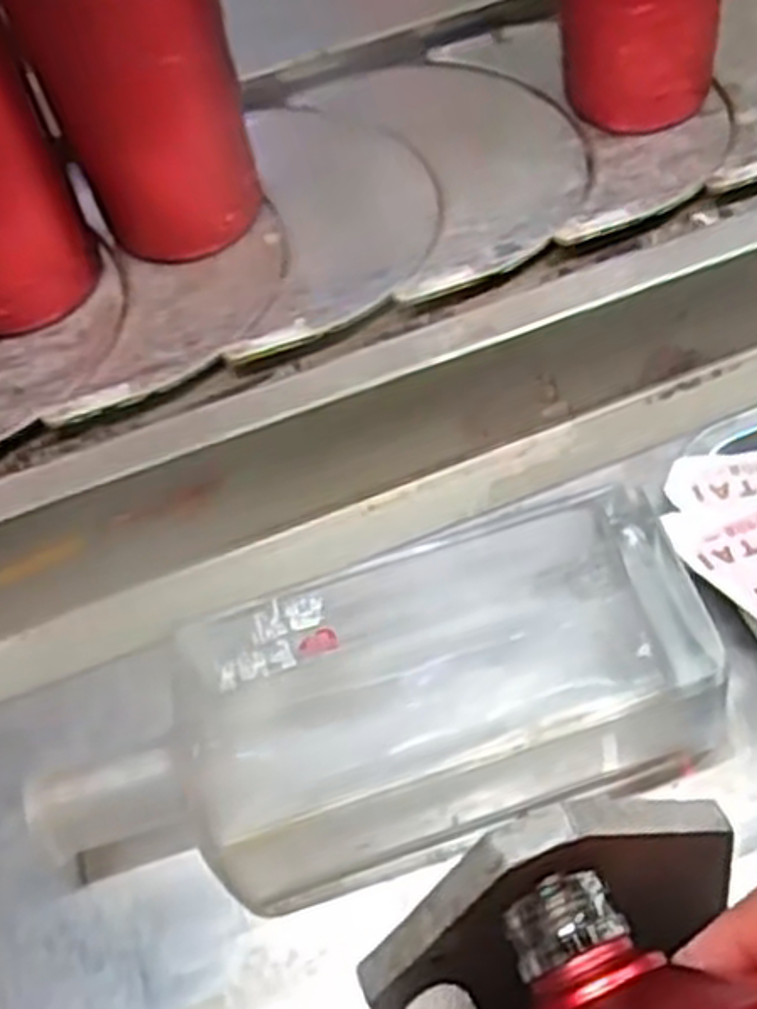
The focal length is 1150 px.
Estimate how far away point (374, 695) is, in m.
0.362
